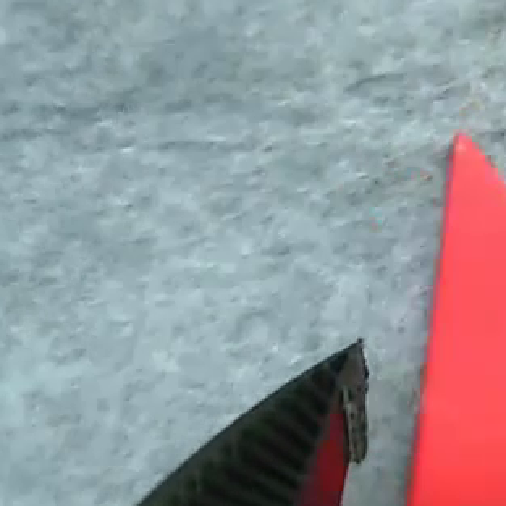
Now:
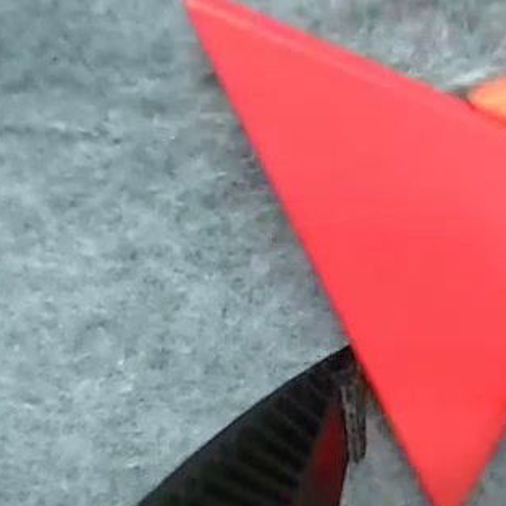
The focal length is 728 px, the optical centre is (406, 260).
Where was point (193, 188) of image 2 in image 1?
[338, 187]
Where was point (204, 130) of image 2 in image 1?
[348, 134]
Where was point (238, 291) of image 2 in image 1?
[383, 279]
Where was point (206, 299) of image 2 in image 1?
[353, 288]
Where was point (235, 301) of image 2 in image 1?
[380, 288]
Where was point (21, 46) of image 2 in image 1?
[181, 69]
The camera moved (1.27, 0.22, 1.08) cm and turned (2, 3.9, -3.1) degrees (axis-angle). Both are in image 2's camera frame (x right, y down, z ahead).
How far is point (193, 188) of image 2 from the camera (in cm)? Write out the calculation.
Match in image 1: (338, 187)
Lens distortion: small
Corrected for the turn = (338, 187) rotated by (-2, -3.9, 3.1) degrees = (291, 207)
Parallax in x = 291 - 193 = 98 px
Pixels from centre = 291 - 406 = -115 px
Depth = (focal length × move right - pixels from centre × move ahead) / parallax = (728 × 1.27 - (-115) × 1.08) / 98 = (924.56 - (-124.2)) / 98 = 1048.76 / 98 = 10.7 cm
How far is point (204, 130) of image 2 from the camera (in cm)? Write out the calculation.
Match in image 1: (348, 134)
Lens distortion: small
Corrected for the turn = (348, 134) rotated by (-2, -3.9, 3.1) degrees = (305, 155)
Parallax in x = 305 - 204 = 101 px
Pixels from centre = 305 - 406 = -101 px
Depth = (focal length × move right - pixels from centre × move ahead) / parallax = (728 × 1.27 - (-101) × 1.08) / 101 = (924.56 - (-109.08)) / 101 = 1033.64 / 101 = 10.2 cm
